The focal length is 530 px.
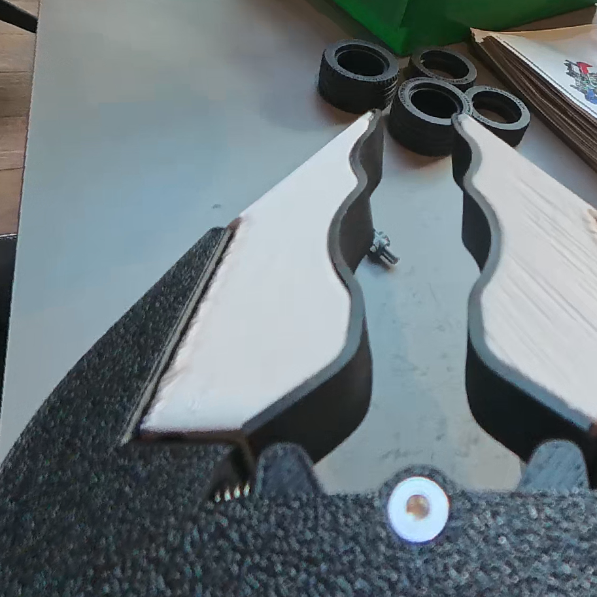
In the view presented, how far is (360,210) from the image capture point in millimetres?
101

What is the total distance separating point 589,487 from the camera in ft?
0.21

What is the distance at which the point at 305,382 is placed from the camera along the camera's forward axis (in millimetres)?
73

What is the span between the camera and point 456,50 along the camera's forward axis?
327mm

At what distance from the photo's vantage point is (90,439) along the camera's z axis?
0.243ft

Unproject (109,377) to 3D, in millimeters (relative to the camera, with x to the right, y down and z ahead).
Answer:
(-23, 8, 80)

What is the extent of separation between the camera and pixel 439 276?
22.3 centimetres

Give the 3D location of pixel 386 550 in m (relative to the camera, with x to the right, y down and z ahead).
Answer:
(0.009, 0.022, 0.055)

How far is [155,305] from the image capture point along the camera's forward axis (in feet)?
0.29

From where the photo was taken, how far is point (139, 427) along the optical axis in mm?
74

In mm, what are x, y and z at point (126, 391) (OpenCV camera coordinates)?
(-20, 10, 78)

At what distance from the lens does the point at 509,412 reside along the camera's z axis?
72mm
